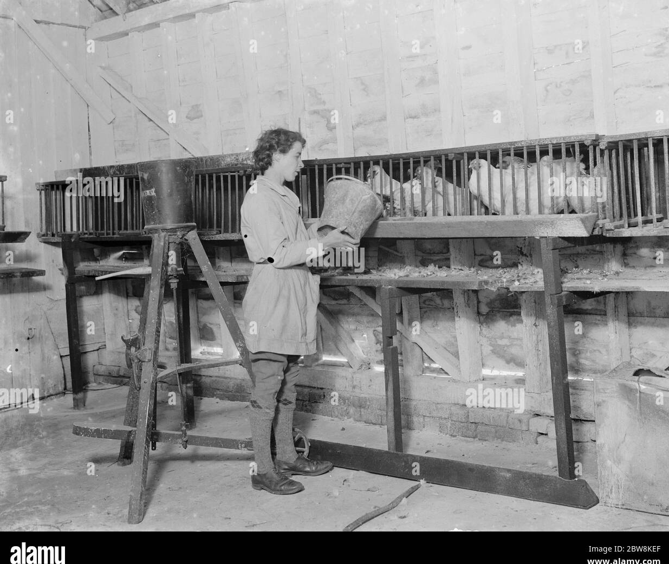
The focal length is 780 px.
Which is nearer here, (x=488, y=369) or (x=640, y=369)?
(x=640, y=369)

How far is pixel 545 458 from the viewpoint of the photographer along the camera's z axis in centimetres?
450

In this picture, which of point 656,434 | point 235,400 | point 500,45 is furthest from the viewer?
point 235,400

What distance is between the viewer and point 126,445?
4640 millimetres

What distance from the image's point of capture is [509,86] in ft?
14.9

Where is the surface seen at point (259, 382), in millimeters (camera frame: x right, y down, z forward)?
(-388, 520, 4039)

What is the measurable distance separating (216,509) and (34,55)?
4234 millimetres

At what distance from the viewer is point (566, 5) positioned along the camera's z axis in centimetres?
431

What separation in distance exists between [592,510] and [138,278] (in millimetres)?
4406

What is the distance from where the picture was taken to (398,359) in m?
5.33

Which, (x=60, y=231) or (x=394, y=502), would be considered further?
(x=60, y=231)

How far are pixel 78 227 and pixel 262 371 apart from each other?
299 cm

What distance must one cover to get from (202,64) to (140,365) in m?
2.57

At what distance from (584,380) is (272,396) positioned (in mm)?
1897

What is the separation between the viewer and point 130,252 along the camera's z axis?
22.1ft

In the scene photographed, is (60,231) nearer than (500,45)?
No

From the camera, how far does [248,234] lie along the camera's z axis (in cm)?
401

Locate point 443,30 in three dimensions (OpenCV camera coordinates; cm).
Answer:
(66, -153, 472)

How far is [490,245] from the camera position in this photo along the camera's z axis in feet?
16.1

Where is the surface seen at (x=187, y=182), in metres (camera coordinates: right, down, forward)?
(-0.79, -0.53, 4.18)

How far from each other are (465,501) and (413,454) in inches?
18.1

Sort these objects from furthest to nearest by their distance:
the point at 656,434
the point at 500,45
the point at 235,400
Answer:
the point at 235,400 > the point at 500,45 > the point at 656,434

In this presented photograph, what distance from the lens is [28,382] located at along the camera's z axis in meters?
6.36
